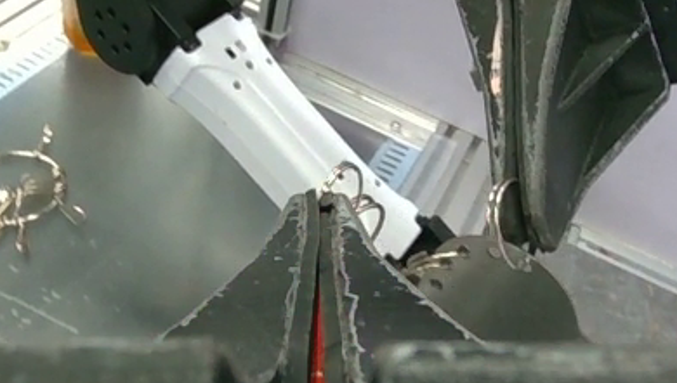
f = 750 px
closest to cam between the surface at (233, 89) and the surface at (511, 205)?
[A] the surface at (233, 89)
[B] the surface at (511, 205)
B
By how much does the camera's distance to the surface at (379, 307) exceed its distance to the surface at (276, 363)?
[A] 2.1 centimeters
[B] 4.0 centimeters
A
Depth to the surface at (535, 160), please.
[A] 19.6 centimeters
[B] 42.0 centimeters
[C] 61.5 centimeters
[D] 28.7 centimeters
A
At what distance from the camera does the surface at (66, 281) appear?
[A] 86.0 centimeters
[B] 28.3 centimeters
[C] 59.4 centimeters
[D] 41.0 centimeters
C
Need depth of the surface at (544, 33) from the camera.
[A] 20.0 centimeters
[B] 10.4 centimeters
A
